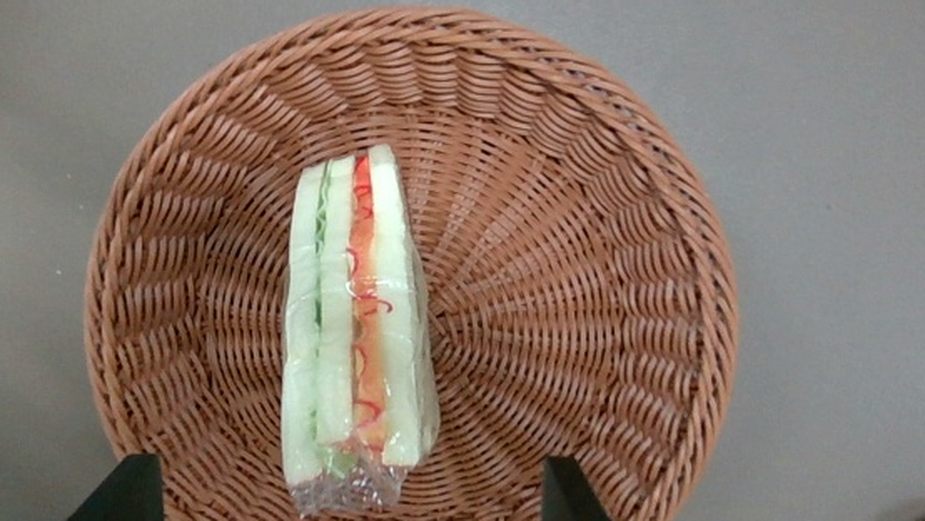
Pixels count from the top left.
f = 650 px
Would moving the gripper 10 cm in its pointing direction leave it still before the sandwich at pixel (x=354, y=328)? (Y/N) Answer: N
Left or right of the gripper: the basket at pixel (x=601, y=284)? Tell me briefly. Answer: Right, as far as I can tell.
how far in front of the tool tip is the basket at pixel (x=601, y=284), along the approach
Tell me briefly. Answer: The basket at pixel (x=601, y=284) is 16.0 cm ahead.
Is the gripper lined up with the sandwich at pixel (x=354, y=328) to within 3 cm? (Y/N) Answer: Y
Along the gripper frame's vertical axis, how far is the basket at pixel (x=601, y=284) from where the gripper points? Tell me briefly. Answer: The basket at pixel (x=601, y=284) is 1.3 cm up.
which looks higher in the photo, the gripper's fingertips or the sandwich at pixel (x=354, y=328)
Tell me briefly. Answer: In the photo, the sandwich at pixel (x=354, y=328) appears higher than the gripper's fingertips.
